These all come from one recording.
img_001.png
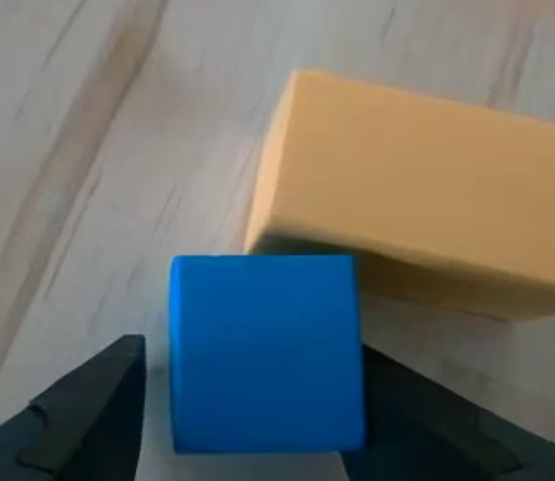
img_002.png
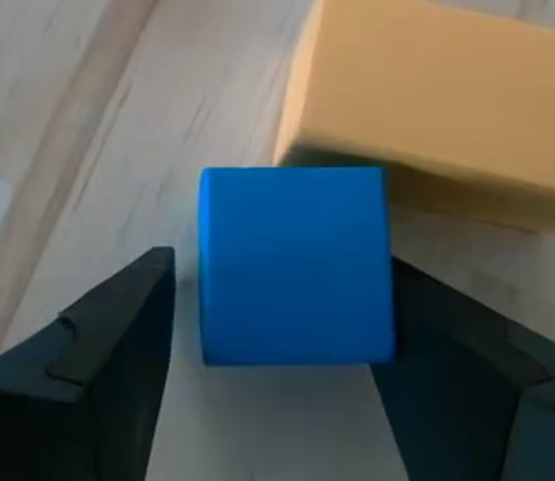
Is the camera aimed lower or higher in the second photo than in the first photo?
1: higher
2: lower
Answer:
2
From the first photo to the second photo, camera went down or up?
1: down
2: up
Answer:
1
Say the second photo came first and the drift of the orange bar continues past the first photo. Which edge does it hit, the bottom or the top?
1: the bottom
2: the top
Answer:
1
